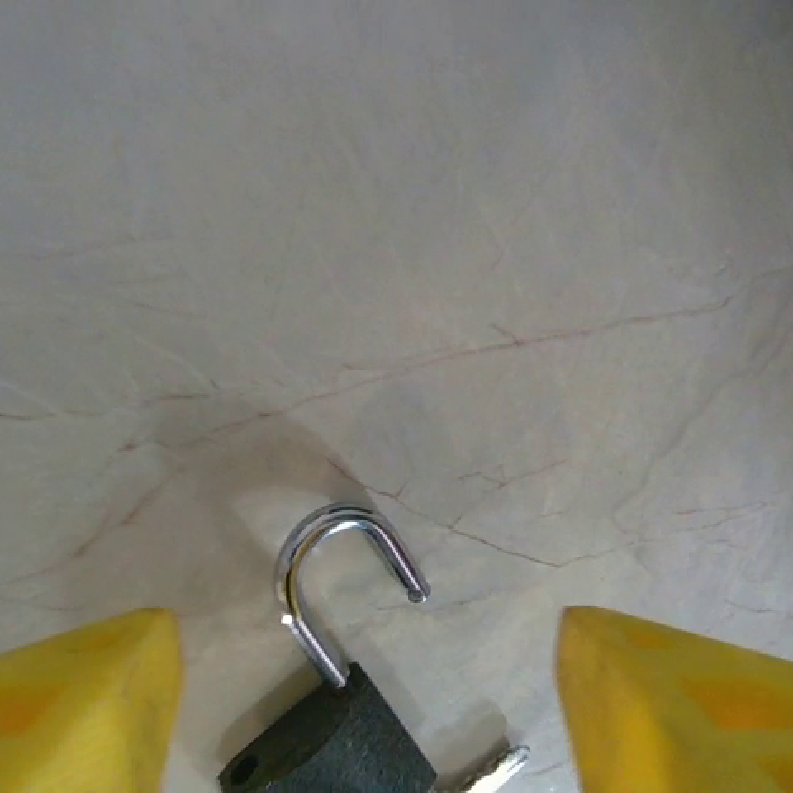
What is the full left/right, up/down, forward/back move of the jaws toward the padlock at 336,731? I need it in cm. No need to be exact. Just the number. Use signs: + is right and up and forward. (-1, -3, +1)
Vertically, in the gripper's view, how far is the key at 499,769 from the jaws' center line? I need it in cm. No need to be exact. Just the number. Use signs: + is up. -6
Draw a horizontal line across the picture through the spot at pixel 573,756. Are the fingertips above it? yes
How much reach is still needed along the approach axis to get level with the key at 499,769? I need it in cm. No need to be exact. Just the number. 2
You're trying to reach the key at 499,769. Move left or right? right
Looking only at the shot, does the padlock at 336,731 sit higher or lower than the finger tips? lower
